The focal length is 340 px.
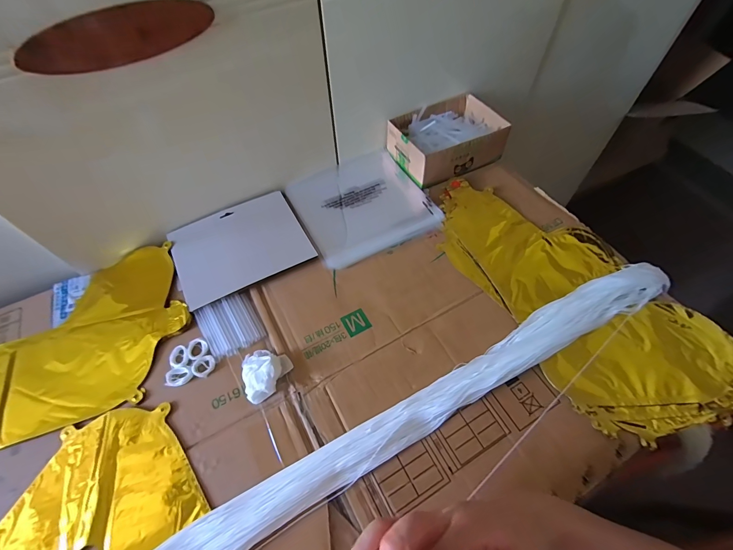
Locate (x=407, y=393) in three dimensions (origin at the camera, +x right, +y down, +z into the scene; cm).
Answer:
(5.0, 14.5, 41.6)

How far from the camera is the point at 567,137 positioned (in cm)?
106.1

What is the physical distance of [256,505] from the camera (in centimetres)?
34.4

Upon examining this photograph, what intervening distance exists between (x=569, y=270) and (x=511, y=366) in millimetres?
206

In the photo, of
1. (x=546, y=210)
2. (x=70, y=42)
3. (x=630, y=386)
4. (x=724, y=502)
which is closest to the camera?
(x=70, y=42)

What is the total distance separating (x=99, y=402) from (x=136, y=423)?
0.209 feet

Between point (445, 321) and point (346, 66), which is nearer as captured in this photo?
point (445, 321)

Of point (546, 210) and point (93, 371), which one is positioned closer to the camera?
point (93, 371)

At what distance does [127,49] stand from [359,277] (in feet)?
1.23

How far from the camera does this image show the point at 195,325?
468mm

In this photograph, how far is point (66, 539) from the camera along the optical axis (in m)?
0.34

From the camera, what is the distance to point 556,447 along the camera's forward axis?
389 mm

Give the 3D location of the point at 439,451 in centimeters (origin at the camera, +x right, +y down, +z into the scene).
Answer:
(8.3, 20.1, 38.5)

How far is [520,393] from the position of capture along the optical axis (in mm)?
419

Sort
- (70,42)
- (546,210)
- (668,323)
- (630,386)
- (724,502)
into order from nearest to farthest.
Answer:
(70,42) < (630,386) < (668,323) < (546,210) < (724,502)

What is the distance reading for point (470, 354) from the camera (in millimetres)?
439

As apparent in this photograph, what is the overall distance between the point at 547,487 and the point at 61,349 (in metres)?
0.63

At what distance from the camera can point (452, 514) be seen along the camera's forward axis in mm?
270

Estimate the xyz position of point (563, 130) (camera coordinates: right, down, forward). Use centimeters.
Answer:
(61.0, -44.9, 105.3)

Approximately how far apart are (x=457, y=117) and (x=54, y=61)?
0.60 m

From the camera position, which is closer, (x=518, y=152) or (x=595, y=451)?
(x=595, y=451)

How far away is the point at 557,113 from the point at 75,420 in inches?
50.59

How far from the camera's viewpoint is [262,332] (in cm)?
46.6
